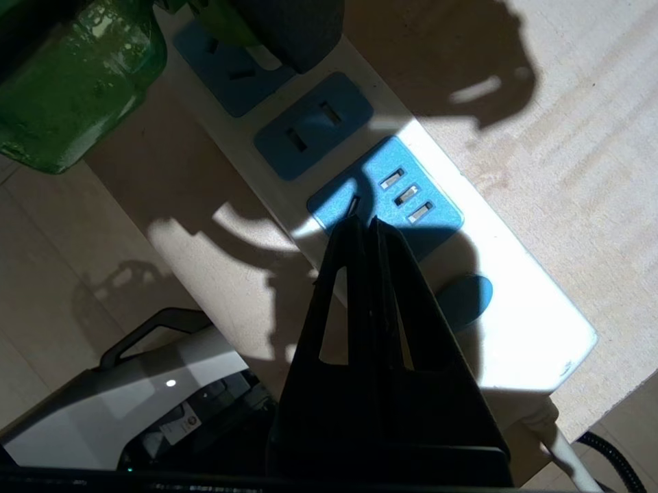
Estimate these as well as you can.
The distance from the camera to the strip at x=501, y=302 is 11.7cm.
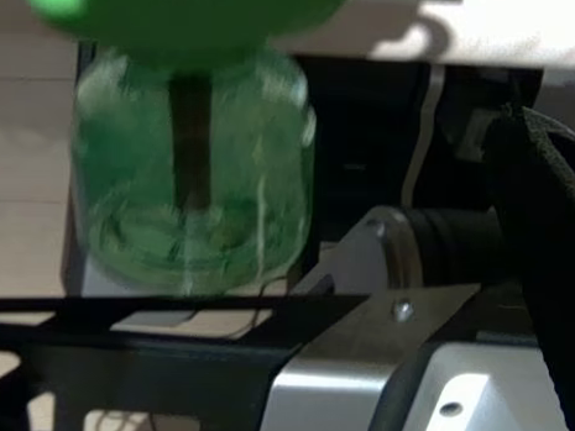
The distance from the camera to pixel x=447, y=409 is 41.4cm.
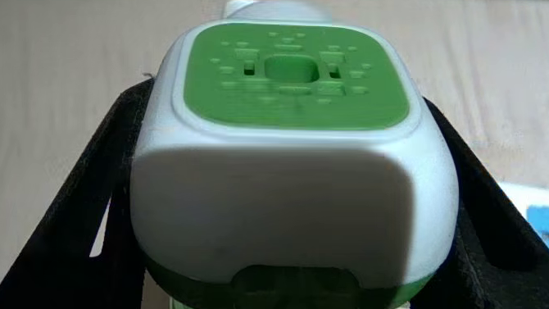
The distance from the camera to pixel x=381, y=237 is 7.5cm.
